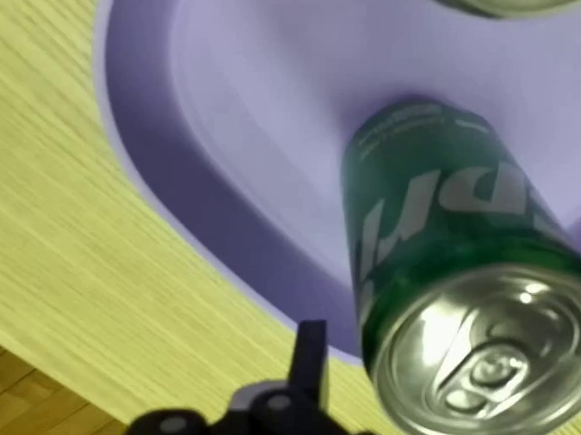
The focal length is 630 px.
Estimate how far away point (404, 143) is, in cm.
18.3
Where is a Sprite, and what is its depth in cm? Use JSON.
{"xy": [473, 277], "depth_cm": 12.8}
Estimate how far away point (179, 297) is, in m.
0.258
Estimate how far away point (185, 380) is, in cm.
28.0
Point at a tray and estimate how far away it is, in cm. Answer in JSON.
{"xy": [266, 88], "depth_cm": 21.2}
